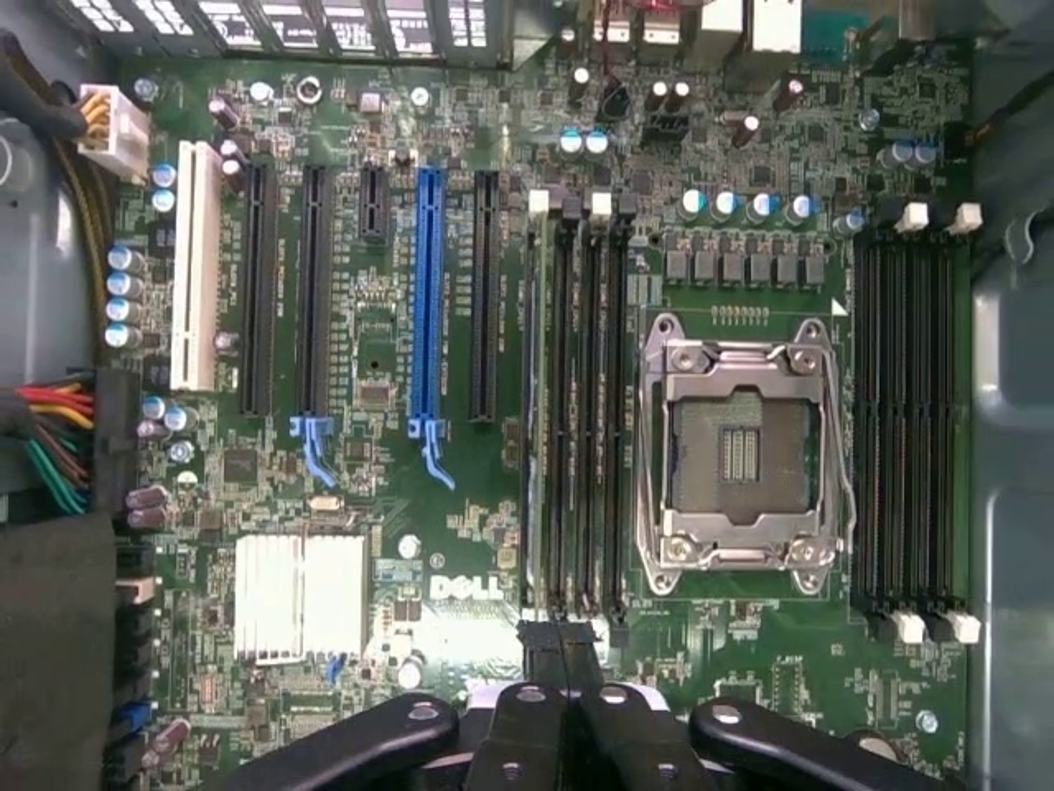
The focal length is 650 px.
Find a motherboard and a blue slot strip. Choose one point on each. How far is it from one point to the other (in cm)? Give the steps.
Motherboard: pixel (590, 341), depth ≈ 24.0 cm
Blue slot strip: pixel (422, 411), depth ≈ 23.1 cm
Offset in the image plane ≈ 6.6 cm
Depth offset = 24.0 - 23.1 = 0.9 cm
Total distance = √(offset in the image plane² + depth offset²) = √(6.6² + 0.9²) = 6.7 cm
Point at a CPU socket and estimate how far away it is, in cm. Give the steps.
Pixel: (745, 490)
Edges: (745, 343), (745, 569)
Span in pixels = 569 - 343 = 226 px
Physical span ≈ 8.3 cm
Depth = focal length · physical span / span in pixels = 650 · 8.3 / 226 = 23.9 cm
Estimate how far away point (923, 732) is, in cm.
24.4
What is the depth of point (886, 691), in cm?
24.4
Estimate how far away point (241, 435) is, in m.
0.236
